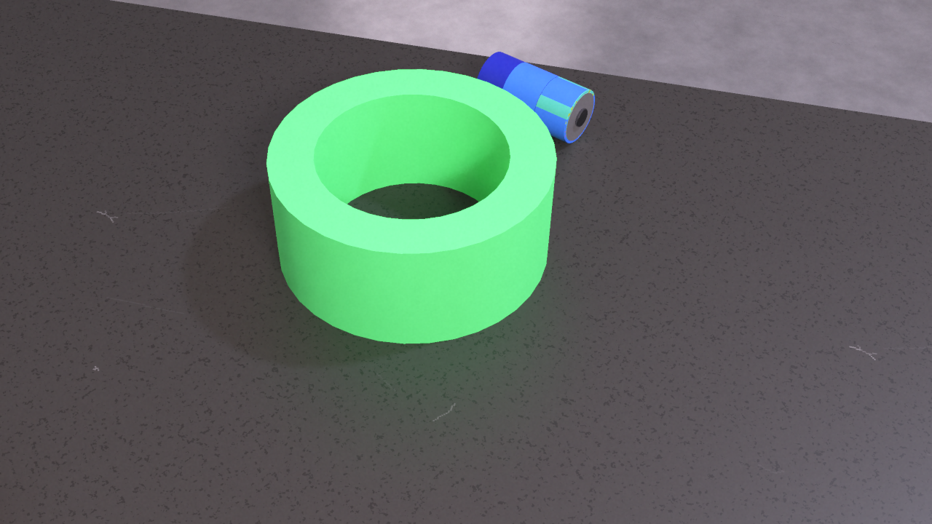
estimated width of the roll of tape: 10.6 cm
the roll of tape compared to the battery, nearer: the roll of tape
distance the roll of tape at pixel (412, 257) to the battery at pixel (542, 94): 14.2 cm
